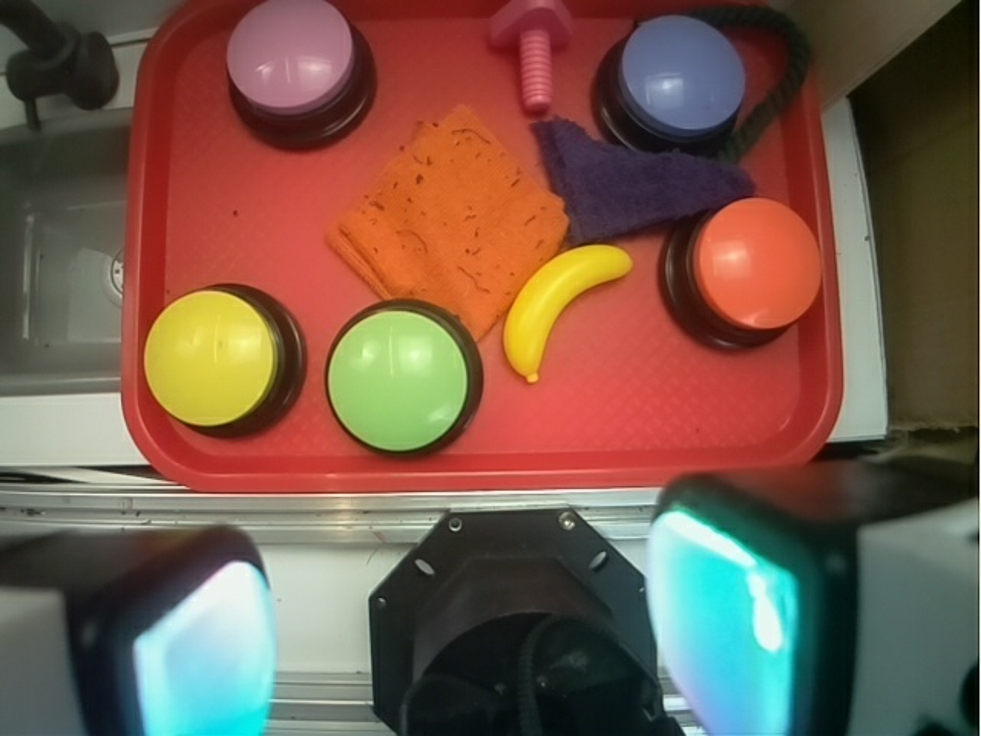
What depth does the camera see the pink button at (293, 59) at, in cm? approximately 26.6 centimeters
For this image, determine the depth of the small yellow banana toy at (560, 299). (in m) approximately 0.272 meters
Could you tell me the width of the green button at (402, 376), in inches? approximately 3.1 inches
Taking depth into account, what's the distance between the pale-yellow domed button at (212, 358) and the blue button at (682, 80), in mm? approximately 294 millimeters
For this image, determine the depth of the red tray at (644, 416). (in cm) approximately 28.9 centimeters
